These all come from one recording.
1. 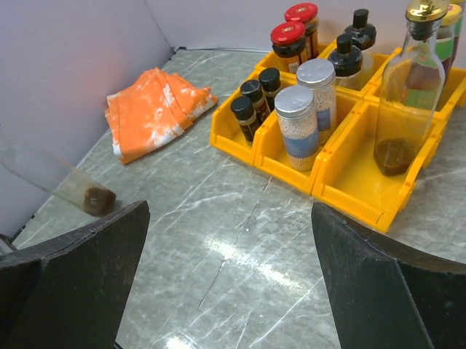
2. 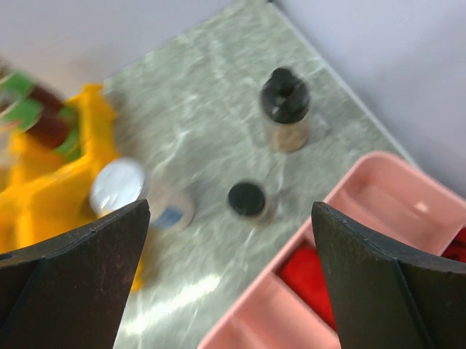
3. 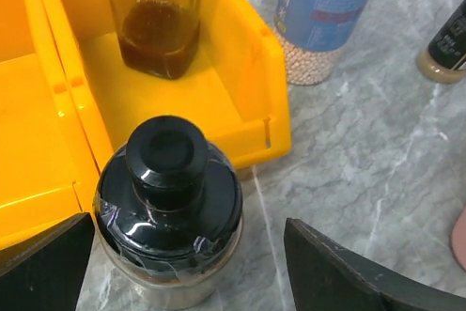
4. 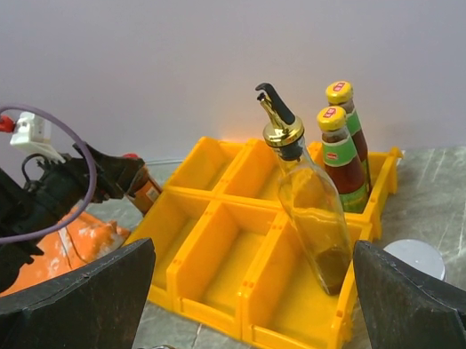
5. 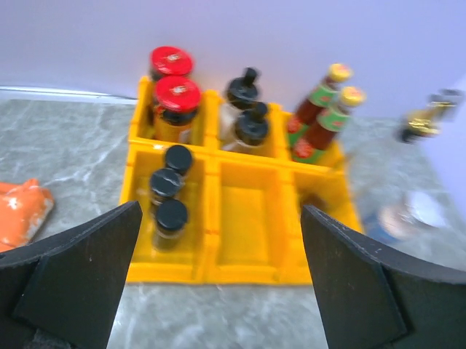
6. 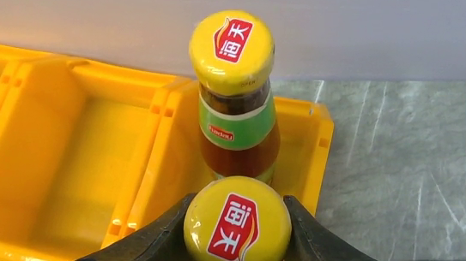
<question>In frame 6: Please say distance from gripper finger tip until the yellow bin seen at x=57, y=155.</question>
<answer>235 millimetres</answer>
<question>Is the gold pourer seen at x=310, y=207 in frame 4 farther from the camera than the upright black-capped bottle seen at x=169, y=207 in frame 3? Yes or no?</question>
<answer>yes</answer>
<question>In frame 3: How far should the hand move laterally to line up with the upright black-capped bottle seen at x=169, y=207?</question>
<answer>left 4 millimetres</answer>
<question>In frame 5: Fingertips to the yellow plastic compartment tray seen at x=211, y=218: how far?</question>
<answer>237 millimetres</answer>
